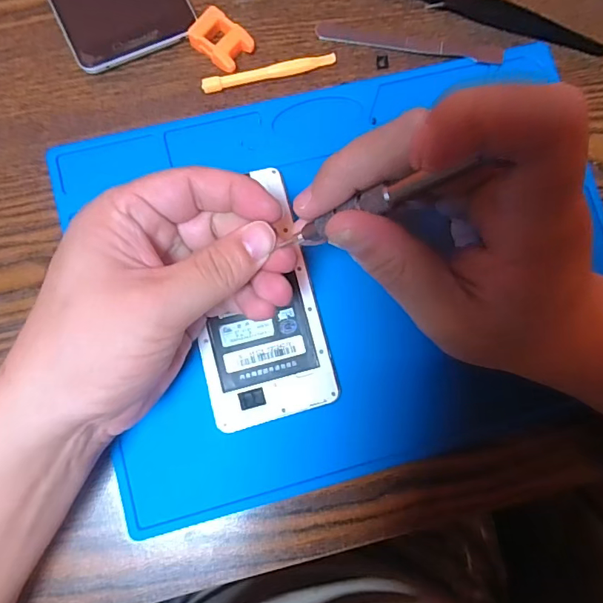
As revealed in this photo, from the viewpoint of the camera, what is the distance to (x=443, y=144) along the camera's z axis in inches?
4.78

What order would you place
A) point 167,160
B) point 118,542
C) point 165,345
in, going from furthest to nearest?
point 167,160, point 118,542, point 165,345

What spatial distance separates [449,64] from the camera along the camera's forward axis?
0.988ft

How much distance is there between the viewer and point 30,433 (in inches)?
7.07

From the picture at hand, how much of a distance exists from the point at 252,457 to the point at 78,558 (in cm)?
10.7

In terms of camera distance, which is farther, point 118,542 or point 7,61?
point 7,61

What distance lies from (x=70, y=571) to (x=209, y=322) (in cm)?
15.2

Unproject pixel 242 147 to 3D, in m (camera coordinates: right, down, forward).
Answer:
(-0.036, -0.094, 0.287)

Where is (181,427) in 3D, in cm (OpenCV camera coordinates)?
(-6.7, 7.1, 26.2)

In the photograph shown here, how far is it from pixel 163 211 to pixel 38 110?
0.492 feet

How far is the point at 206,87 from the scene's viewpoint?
0.286 m

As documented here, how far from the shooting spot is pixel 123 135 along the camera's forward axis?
0.284m

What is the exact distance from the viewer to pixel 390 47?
303mm

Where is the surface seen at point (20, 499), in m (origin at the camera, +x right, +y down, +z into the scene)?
(-0.116, 0.082, 0.193)

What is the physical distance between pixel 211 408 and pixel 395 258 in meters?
0.151

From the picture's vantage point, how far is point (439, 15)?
0.309 m

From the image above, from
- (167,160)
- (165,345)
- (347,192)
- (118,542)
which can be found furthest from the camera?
(167,160)

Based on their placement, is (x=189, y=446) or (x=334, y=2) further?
(x=334, y=2)

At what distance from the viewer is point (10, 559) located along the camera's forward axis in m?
0.203

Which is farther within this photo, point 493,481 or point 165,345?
point 493,481

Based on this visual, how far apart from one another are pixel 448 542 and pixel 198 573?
306 millimetres

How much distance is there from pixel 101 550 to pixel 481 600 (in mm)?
398

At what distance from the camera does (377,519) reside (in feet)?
0.874
